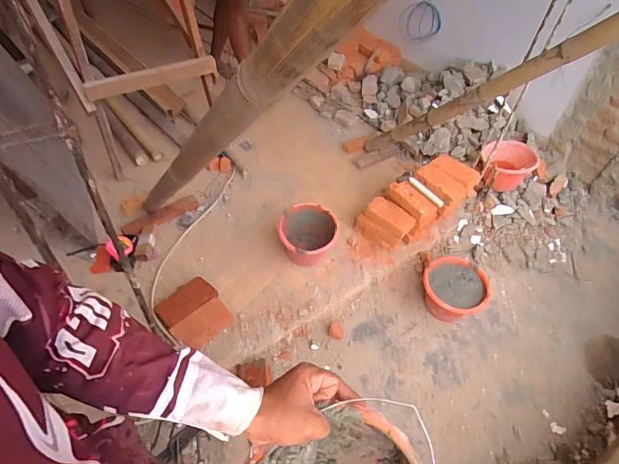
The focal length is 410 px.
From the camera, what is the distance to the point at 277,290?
5.344ft

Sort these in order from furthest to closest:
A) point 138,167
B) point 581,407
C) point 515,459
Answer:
point 138,167, point 581,407, point 515,459

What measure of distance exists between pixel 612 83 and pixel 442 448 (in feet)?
6.28

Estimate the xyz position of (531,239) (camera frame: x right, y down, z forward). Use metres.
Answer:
(1.068, 0.038, 1.971)

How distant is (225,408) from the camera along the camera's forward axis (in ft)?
1.35

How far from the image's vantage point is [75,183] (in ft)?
5.74

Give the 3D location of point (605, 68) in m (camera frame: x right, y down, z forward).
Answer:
(1.427, -0.789, 1.971)

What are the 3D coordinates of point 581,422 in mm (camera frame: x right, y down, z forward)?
(946, 662, 1423)

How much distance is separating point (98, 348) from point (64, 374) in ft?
0.13

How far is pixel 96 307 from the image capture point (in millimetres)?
386

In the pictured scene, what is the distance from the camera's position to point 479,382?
4.880 feet

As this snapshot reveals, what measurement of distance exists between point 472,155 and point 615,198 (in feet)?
2.76

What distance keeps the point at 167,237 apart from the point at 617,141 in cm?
228.7

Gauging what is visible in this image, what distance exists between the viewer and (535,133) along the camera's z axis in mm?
2380

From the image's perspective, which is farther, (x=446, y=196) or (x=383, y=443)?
(x=446, y=196)

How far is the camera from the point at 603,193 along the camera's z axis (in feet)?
7.63

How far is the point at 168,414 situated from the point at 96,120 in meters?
1.76

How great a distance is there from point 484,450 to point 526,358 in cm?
41.1

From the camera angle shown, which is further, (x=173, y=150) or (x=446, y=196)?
(x=173, y=150)

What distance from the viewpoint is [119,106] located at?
93.94 inches

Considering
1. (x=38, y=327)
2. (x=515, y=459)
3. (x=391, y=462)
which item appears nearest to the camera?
(x=38, y=327)

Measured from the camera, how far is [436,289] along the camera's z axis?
1.59 m

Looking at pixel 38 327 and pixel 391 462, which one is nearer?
pixel 38 327
